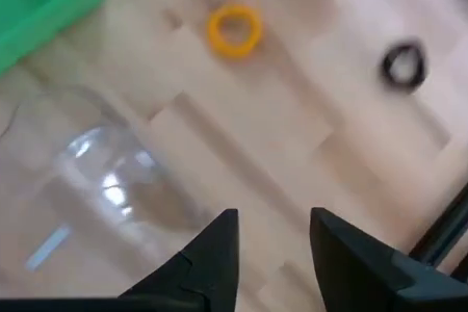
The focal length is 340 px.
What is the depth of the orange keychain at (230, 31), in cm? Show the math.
True span ≈ 5.2 cm
Endpoints: (207, 31), (262, 31)
Span in the image = 262 - 207 = 55 px
Distance = focal length · true span / span in the image = 340 · 5.2 / 55 = 32.1 cm
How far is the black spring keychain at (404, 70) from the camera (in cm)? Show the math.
True span ≈ 5.2 cm
Endpoints: (404, 42), (404, 91)
Span in the image = 91 - 42 = 49 px
Distance = focal length · true span / span in the image = 340 · 5.2 / 49 = 36.1 cm
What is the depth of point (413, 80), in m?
0.36
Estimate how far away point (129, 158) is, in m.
0.30
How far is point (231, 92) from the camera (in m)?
0.32
